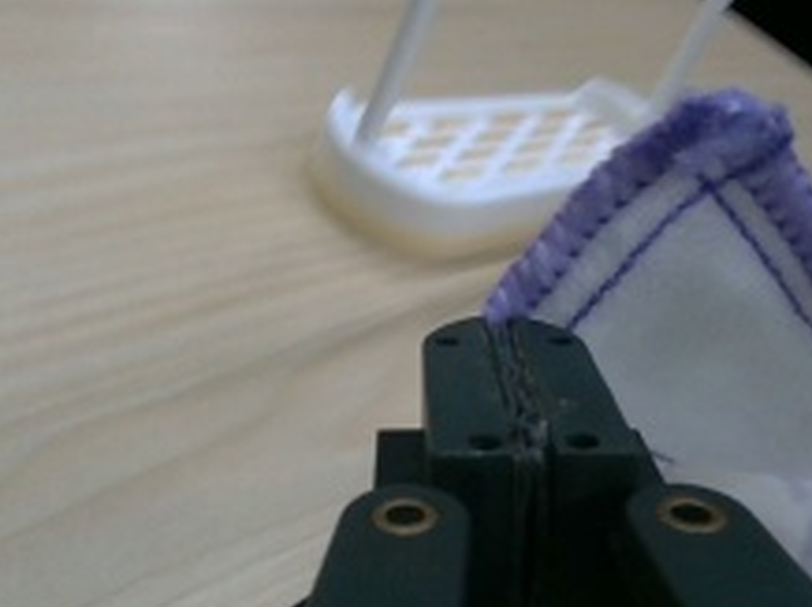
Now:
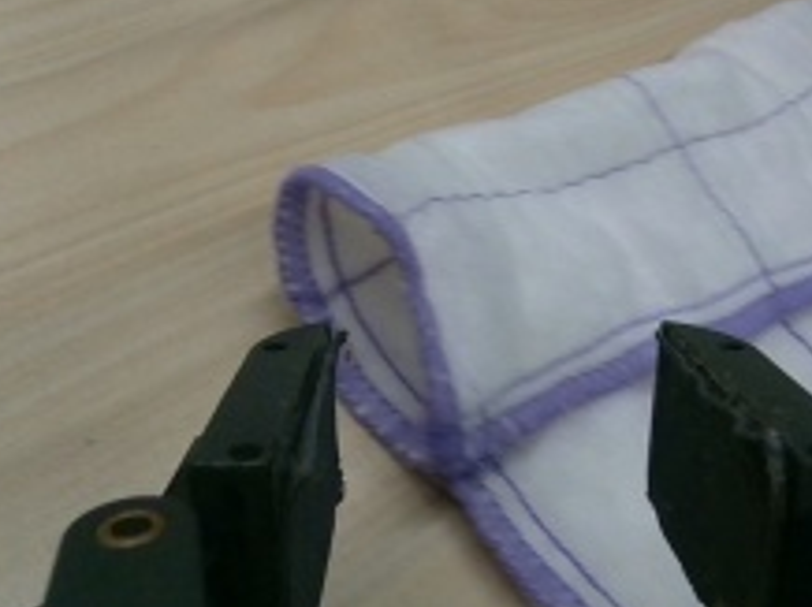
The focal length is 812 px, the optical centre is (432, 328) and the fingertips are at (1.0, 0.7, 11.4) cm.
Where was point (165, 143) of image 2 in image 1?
[262, 484]
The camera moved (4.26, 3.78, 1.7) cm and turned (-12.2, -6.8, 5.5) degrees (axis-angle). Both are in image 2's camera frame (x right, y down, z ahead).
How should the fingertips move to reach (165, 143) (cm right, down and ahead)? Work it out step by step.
Match in image 1: (262, 484)
Lens distortion: small
Corrected for the turn = (262, 484) rotated by (12.2, 6.8, -5.5) degrees = (370, 319)
Parallax in x = 370 - 165 = 205 px
Pixels from centre = 370 - 432 = -62 px
Depth = (focal length × move right - pixels from centre × move ahead) / parallax = (812 × 4.26 - (-62) × 1.7) / 205 = (3459.12 - (-105.4)) / 205 = 3564.52 / 205 = 17.4 cm
Right of the camera = (x - centre x) × depth / focal length = (165 - 432) × 17.4 / 812 = -5.7 cm
Down from the camera = (y - centre y) × depth / focal length = (143 - 328) × 17.4 / 812 = -4.0 cm
Offset = (right, down, depth) - fingertips = (-5.7, -4.0, 17.4) - (1.0, 0.7, 11.4) = (-6.7, -4.7, 6.0) cm
If I closed now, would that point be between the fingertips? no
